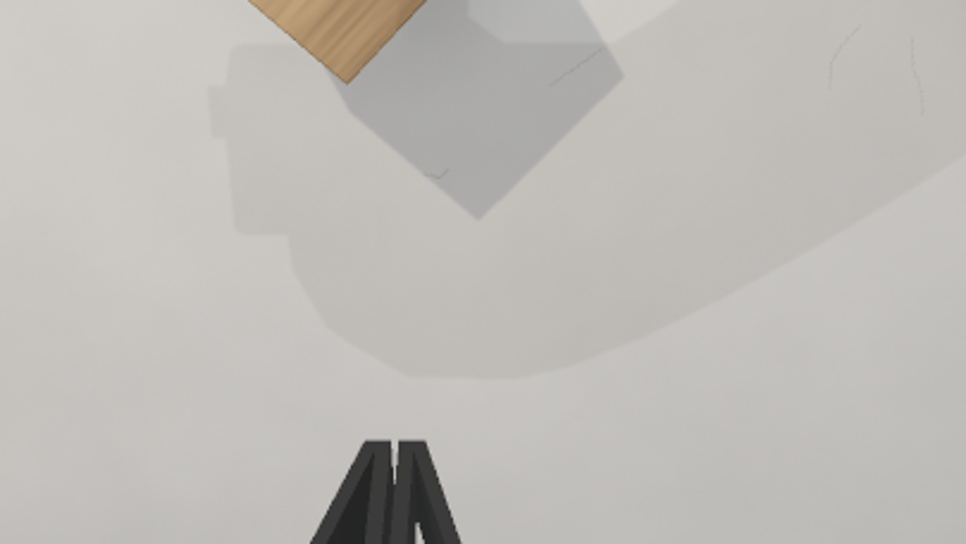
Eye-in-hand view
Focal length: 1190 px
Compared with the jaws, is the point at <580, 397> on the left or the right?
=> Right
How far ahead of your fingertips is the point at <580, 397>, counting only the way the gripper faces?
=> 189 millimetres
